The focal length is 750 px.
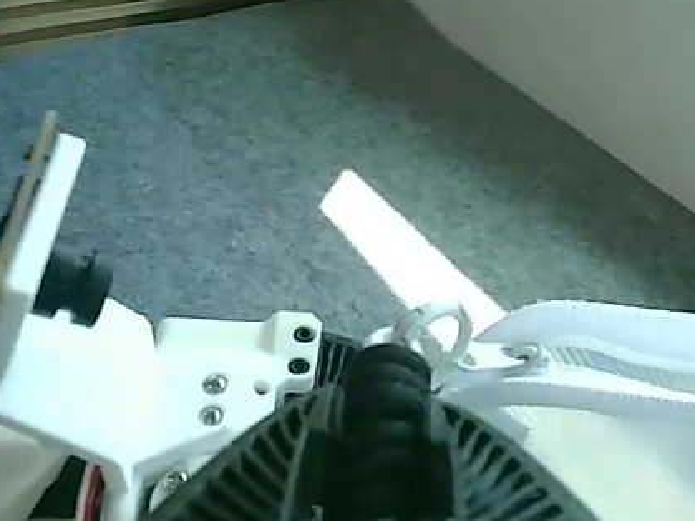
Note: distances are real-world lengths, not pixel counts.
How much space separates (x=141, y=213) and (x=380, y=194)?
0.169 m

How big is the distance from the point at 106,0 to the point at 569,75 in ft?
1.413

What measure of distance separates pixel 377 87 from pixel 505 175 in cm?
15.6

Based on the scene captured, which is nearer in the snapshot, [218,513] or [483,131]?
[218,513]

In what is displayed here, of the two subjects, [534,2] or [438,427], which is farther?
[534,2]

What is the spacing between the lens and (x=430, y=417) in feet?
0.392

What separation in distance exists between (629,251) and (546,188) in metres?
0.086

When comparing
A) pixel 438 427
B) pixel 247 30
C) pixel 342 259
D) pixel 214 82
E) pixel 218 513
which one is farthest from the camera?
pixel 247 30

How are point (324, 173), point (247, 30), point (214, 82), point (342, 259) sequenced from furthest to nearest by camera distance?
point (247, 30) > point (214, 82) > point (324, 173) > point (342, 259)

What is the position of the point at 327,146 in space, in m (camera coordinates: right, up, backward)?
(-0.016, 0.091, -0.604)

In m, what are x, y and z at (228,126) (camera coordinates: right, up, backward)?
(-0.095, 0.107, -0.614)

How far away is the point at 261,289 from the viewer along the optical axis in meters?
0.488

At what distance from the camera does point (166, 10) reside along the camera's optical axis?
763mm

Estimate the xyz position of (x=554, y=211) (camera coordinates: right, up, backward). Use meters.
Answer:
(0.158, 0.038, -0.561)

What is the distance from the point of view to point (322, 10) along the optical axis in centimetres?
77.1

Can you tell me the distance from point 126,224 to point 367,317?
7.03 inches

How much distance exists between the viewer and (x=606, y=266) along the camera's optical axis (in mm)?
520

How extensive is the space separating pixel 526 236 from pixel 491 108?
6.65 inches

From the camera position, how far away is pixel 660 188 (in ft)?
1.934

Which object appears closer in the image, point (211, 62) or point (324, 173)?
point (324, 173)

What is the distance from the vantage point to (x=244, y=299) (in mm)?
481

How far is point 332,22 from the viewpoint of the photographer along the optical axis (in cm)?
75.7

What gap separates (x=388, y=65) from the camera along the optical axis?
70.3cm
